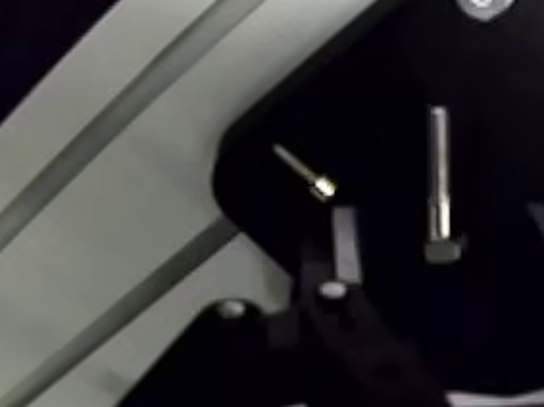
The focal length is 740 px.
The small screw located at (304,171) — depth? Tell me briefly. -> It's roughly 216 mm from the lens.
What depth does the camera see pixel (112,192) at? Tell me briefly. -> Approximately 232 mm.
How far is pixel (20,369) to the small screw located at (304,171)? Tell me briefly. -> Roughly 138 mm in a straight line.
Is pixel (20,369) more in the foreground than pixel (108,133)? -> No
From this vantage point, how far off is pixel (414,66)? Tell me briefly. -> That's 207 mm.
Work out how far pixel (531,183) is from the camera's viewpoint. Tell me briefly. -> Estimated at 223 mm.
